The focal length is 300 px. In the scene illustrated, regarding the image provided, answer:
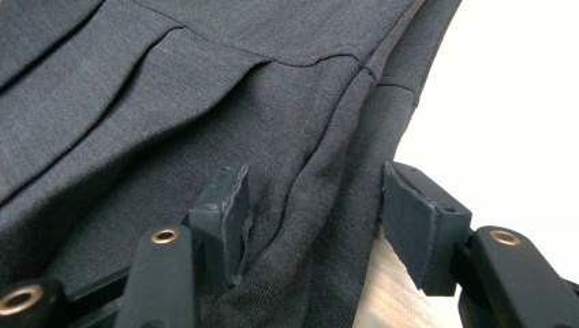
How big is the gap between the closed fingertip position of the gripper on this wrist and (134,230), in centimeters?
8.4

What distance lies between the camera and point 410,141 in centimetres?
16.2

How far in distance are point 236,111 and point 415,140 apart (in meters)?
0.10

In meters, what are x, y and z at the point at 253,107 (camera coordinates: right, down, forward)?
(-0.020, -0.031, 0.164)

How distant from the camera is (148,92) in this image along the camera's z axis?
173mm

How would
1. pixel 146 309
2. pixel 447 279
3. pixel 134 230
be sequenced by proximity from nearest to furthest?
pixel 146 309 → pixel 447 279 → pixel 134 230

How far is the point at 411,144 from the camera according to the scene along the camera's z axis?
6.34 inches

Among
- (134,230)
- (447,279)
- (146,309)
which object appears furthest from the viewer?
(134,230)

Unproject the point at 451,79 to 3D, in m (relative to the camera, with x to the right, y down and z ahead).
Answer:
(0.097, -0.050, 0.176)

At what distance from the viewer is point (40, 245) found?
0.13m

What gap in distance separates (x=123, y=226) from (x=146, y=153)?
0.04 meters

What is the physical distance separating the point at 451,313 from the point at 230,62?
163 mm

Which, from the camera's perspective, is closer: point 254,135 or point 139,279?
point 139,279

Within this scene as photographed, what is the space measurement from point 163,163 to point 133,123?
3.0cm

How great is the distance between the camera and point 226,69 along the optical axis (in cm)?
17.4

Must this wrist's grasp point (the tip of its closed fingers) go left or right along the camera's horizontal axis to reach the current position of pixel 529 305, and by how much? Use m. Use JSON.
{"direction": "right", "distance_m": 0.032}

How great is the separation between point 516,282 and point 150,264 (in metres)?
0.07

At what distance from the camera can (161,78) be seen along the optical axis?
0.576 ft

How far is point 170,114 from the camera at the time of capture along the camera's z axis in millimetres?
165

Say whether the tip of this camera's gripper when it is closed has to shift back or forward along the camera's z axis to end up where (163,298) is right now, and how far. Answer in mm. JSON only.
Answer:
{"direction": "back", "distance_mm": 60}

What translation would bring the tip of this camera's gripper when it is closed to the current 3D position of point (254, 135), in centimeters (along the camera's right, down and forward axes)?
(-2.7, -2.1, 4.3)

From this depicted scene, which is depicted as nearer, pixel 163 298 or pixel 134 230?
pixel 163 298

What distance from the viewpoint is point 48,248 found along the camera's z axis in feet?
0.45

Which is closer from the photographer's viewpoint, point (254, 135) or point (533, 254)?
point (533, 254)

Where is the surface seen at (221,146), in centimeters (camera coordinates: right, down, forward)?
(-3.5, -0.9, 15.7)

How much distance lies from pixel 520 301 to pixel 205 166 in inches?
5.17

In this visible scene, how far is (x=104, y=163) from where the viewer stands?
0.484ft
